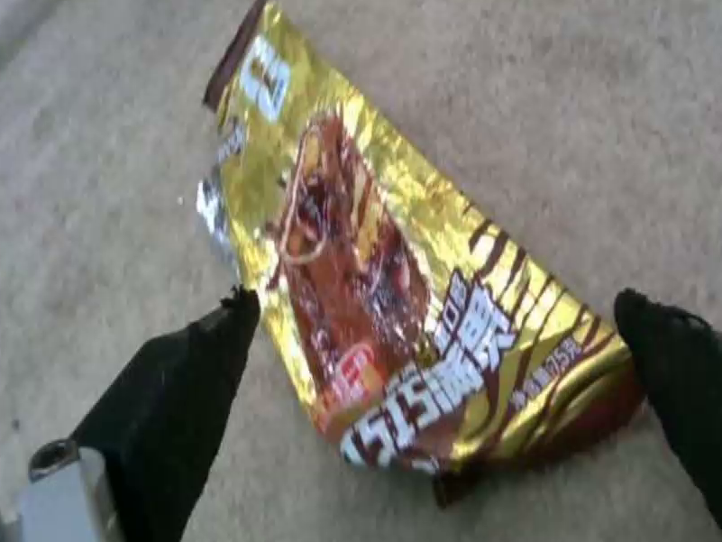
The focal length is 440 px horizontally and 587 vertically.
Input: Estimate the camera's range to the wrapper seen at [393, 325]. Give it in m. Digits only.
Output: 0.13
